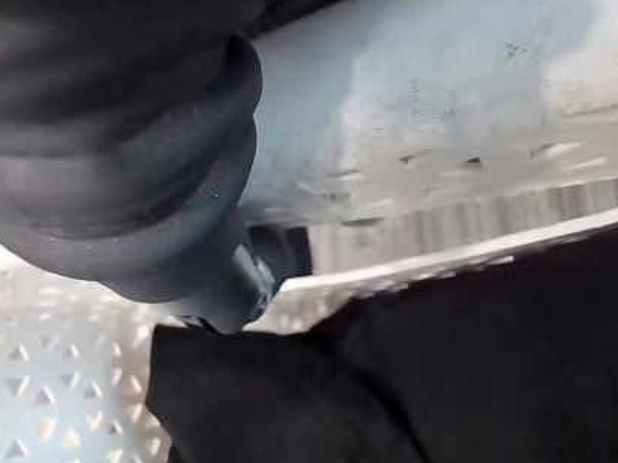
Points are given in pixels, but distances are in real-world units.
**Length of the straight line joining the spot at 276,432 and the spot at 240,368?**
Somewhere around 1 inch.

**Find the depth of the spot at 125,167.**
About 2 inches.

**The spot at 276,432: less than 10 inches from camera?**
Yes.

